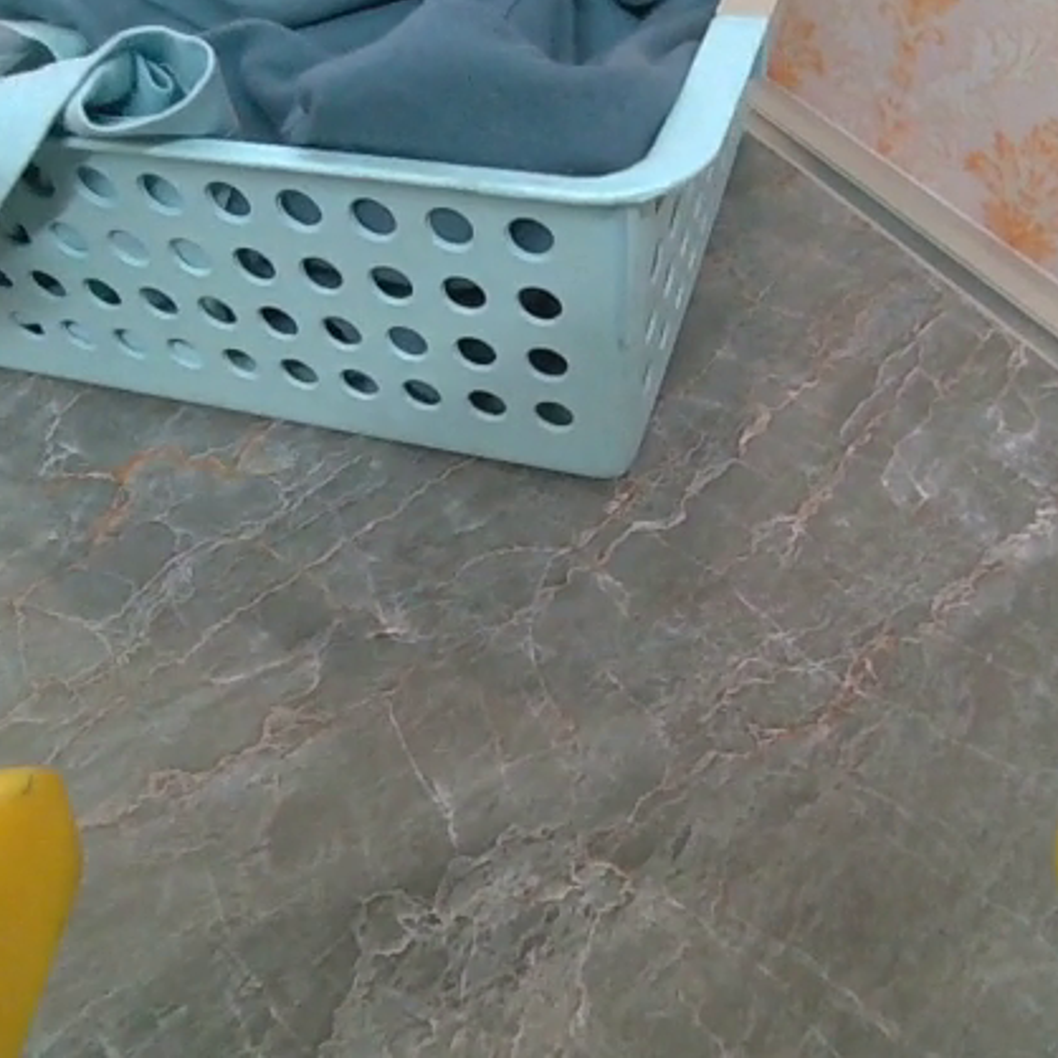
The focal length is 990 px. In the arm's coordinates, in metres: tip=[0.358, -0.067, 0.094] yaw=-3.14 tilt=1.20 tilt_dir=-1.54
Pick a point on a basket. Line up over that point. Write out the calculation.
Basket: at (484, 312)
Spot straight below the gripper: (614, 1022)
Offset right in the image ≈ -0.018 m
Offset up in the image ≈ 0.108 m
Image right, in the arm's axes = (cos(yaw), sin(yaw)) = (cos(-3.14), sin(-3.14)) = (-1.000, -0.002)
Image up, in the arm's axes = (-sin(yaw), cos(yaw)) = (0.002, -1.000)
Move = offset right × image right + offset up × image up = -0.018 × (-1.000, -0.002) + 0.108 × (0.002, -1.000) = (0.018, -0.108) m
Target = tip + move = (0.358, -0.067) + (0.018, -0.108) = (0.376, -0.175) m
Distance to move = √(0.018² + (-0.108)²) = 0.109 m
Already lined up (within 0.02 m)? 0.109 ≥ 0.02, so no
